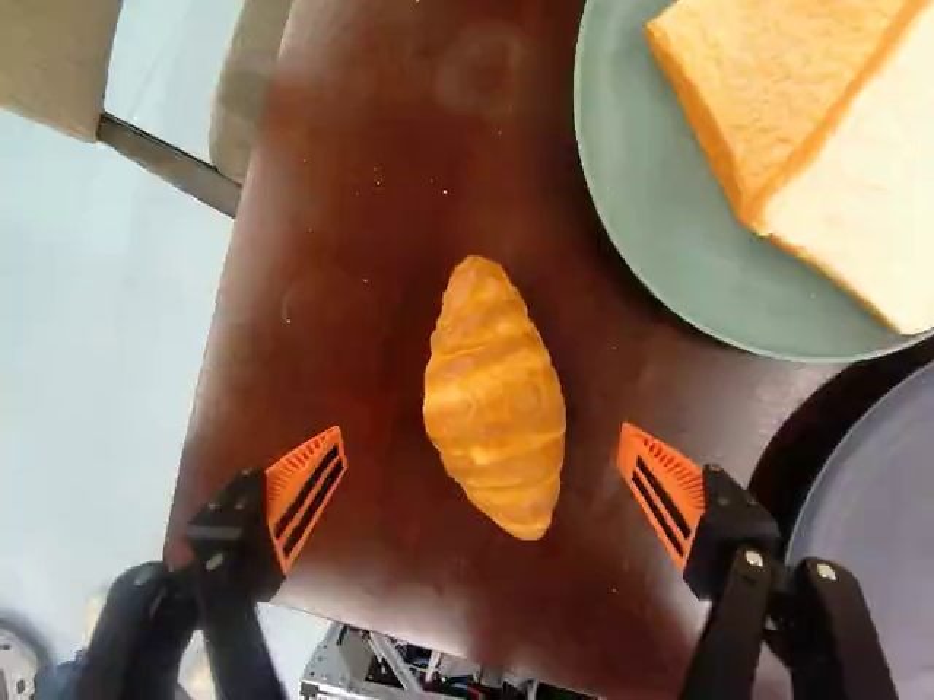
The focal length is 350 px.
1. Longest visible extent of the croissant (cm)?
12.1 cm
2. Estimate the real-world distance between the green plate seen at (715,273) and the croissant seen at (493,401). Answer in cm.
13.5 cm
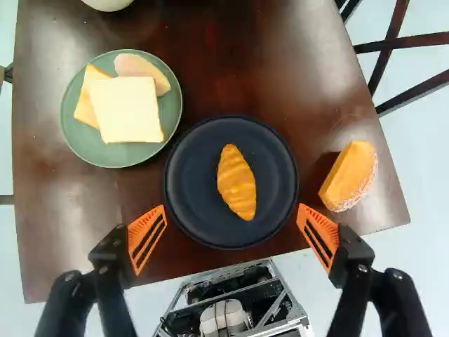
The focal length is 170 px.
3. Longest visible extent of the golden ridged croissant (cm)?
12.1 cm
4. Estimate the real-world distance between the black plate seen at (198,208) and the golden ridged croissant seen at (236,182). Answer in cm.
9.6 cm
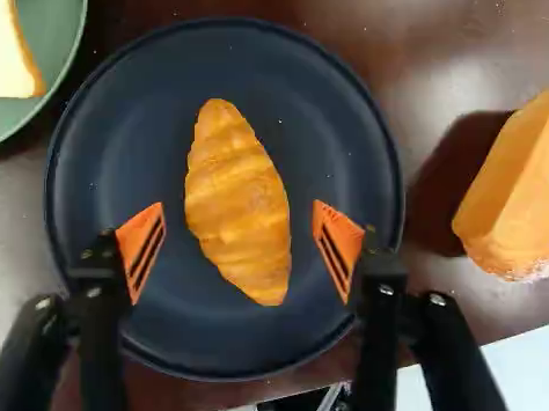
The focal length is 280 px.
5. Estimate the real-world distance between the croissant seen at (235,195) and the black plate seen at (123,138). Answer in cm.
10.3 cm
